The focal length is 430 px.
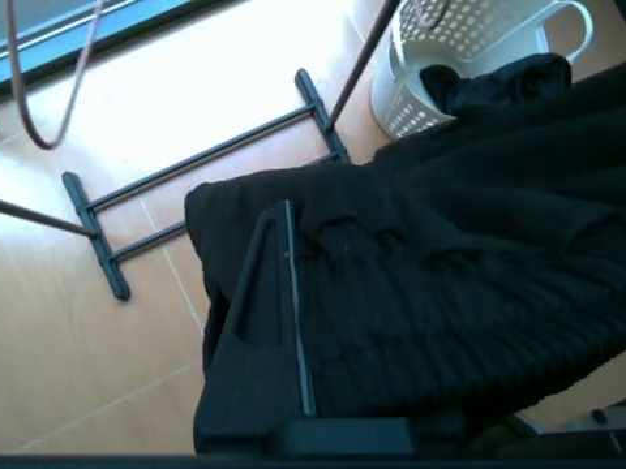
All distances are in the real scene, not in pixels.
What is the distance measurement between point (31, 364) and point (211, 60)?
0.99 m

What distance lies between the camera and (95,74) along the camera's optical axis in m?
1.16

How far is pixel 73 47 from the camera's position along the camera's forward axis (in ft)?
3.58

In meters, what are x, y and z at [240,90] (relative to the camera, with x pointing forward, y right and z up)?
(1.233, -0.216, 0.423)

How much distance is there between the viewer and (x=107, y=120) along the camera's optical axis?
1.16 metres

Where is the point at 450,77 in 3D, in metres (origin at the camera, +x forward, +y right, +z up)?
(1.312, 0.403, 0.468)

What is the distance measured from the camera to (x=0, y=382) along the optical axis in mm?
1066

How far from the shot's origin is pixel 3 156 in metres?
1.10

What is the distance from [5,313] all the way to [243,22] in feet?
3.51

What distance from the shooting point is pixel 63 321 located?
1.11 m

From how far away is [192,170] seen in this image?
1.20 meters

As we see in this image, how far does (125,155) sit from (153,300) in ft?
1.37

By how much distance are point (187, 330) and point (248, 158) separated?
52.2 cm

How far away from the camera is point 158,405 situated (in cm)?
112.9

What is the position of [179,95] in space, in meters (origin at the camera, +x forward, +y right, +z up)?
(1.199, -0.389, 0.403)

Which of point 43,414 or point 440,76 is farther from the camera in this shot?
point 440,76

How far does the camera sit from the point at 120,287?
1117mm

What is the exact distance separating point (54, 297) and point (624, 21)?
1954mm

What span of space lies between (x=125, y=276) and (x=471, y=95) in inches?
41.52
